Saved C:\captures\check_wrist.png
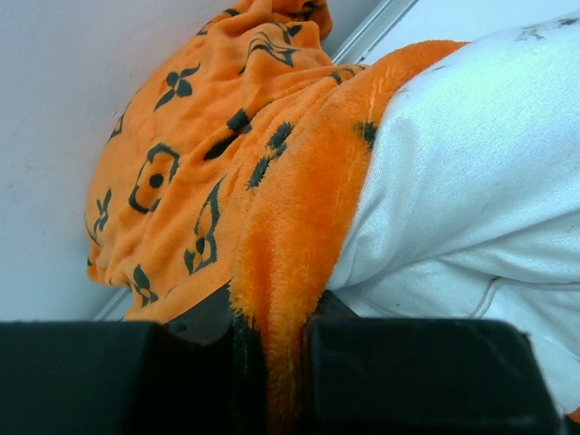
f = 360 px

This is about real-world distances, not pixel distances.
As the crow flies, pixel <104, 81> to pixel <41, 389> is 390 mm.
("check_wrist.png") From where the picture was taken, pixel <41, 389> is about 31 mm away.
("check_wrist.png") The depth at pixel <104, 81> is 349 mm.
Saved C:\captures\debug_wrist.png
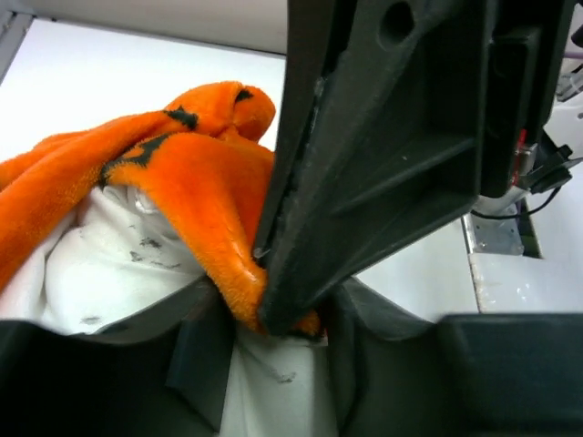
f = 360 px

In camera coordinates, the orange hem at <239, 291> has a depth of 99 mm.
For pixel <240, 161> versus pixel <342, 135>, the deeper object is pixel <240, 161>.
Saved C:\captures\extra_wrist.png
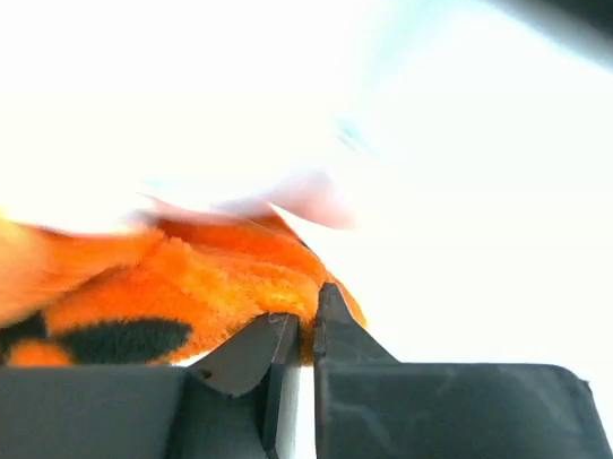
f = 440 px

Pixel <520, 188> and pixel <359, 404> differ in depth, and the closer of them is pixel <359, 404>.
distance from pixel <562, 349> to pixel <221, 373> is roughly 356 mm
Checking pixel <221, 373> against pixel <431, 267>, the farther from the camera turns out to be pixel <431, 267>.
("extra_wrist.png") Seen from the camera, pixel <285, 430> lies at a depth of 97 mm.
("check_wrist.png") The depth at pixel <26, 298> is 482 mm.
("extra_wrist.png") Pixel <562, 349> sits 345 mm from the camera.
